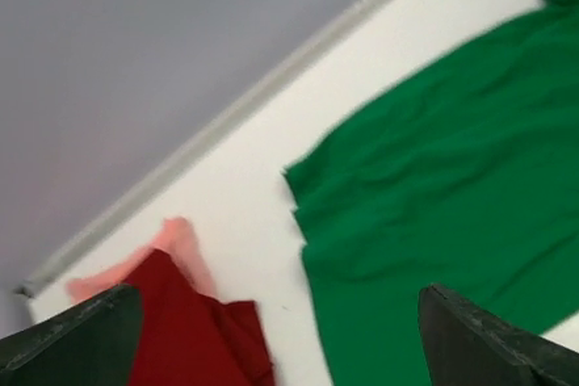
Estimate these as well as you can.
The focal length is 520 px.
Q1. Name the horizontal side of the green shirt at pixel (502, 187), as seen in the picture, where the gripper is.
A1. Left.

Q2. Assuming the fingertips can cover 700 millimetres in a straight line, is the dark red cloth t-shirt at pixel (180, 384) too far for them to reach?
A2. No.

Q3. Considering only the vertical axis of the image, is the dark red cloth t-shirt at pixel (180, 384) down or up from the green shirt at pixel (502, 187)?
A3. Down.

